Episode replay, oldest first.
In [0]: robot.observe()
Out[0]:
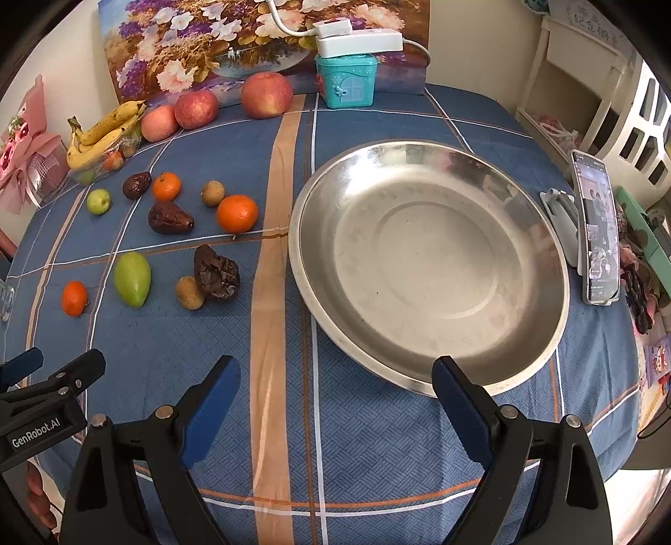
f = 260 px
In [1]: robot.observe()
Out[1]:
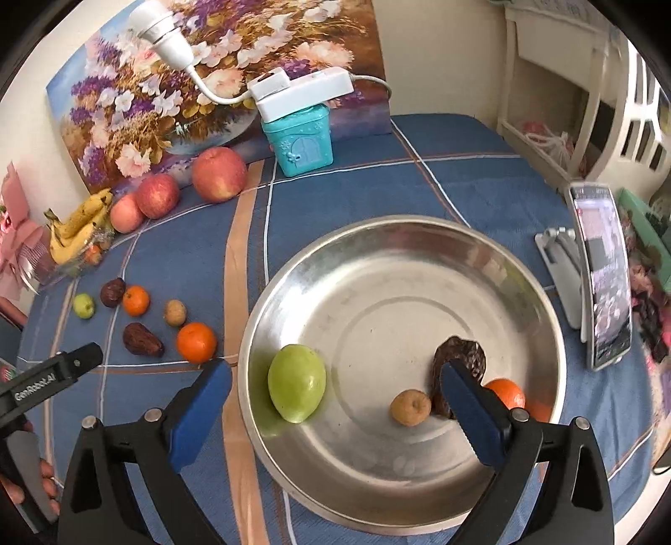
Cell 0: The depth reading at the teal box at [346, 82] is 27 cm.
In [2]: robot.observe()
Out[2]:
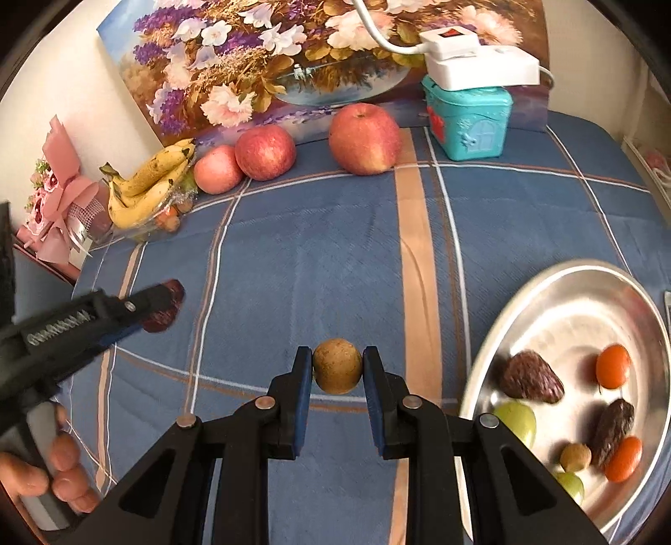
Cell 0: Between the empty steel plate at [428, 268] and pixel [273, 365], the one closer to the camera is pixel [273, 365].
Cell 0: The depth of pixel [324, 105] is 32 cm.
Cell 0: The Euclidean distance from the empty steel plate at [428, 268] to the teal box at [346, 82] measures 29 cm.
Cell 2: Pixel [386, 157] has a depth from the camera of 22 cm.
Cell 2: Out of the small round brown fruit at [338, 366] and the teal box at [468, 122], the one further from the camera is the teal box.
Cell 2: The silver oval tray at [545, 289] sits 13 cm from the camera.
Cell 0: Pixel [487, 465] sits 5 cm from the camera.
